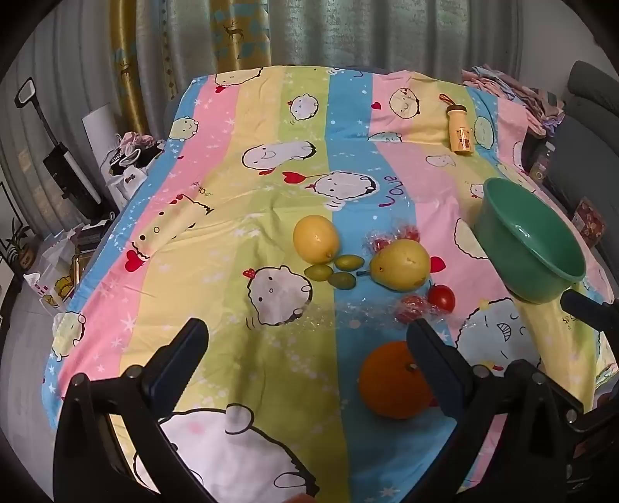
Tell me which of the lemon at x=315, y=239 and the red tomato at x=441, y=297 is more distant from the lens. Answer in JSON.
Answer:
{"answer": "lemon"}
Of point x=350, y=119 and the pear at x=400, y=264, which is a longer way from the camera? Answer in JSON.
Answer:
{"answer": "point x=350, y=119"}
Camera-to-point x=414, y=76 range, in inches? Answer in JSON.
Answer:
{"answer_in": 19.0}
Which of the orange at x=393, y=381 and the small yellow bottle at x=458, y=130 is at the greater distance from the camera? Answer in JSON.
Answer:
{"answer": "small yellow bottle"}
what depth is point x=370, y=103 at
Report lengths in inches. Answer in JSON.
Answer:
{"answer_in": 21.0}
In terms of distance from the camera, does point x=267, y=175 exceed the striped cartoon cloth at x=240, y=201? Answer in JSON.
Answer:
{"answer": true}
